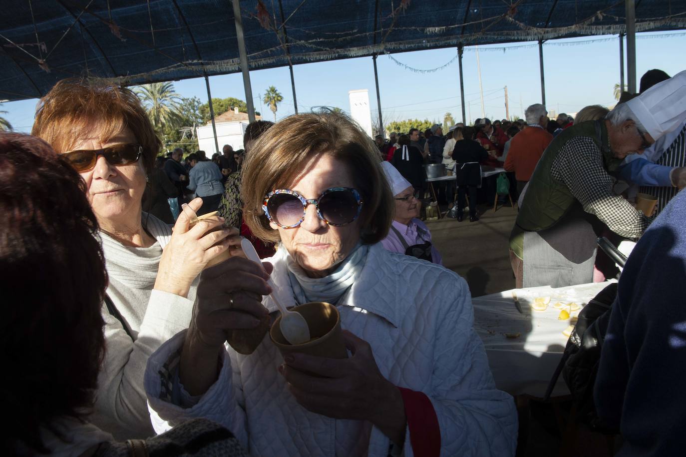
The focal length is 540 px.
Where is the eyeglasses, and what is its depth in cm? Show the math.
Position in the image: (325, 205)
Endpoints: (262, 209), (361, 205)
Apparent size = √((361 − 262)² + (209 − 205)²) = 99 px
Physical size ≈ 15.3 cm
Distance = focal length × physical size ÷ apparent size = 540 × 15.3 ÷ 99 = 83.5 cm
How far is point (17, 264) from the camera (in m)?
0.44
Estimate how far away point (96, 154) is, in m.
0.86
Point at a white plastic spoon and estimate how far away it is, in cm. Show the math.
Position in the image: (289, 317)
Endpoints: (243, 238), (302, 342)
Apparent size = √((302 − 243)² + (342 − 238)²) = 120 px
Physical size ≈ 14.4 cm
Distance = focal length × physical size ÷ apparent size = 540 × 14.4 ÷ 120 = 64.8 cm
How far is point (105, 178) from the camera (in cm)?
86.8
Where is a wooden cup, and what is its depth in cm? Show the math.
Position in the image: (317, 332)
Endpoints: (269, 333), (340, 331)
Apparent size = √((340 − 269)² + (333 − 331)²) = 71 px
Physical size ≈ 8.5 cm
Distance = focal length × physical size ÷ apparent size = 540 × 8.5 ÷ 71 = 64.6 cm
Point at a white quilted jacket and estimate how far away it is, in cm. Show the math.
Position in the image: (401, 348)
Endpoints: (148, 401), (483, 351)
Apparent size = √((483 − 148)² + (401 − 351)²) = 339 px
Physical size ≈ 48.9 cm
Distance = focal length × physical size ÷ apparent size = 540 × 48.9 ÷ 339 = 77.9 cm
